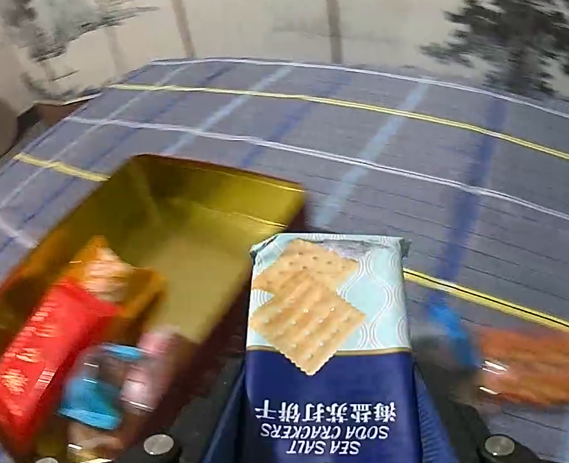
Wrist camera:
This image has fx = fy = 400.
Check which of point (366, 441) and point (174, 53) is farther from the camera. point (174, 53)
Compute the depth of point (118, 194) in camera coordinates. approx. 32.2 cm
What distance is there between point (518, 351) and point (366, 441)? approx. 13.3 cm
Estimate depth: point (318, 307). approx. 12.3 cm
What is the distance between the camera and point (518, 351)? approx. 17.6 cm
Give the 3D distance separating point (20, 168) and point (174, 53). approx. 92.5 cm
